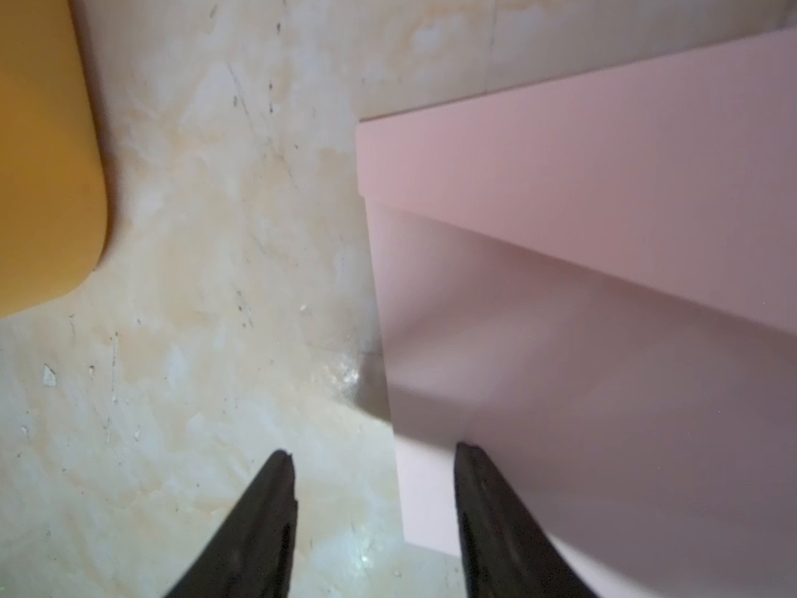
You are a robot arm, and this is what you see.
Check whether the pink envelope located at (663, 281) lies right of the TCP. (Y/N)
Y.

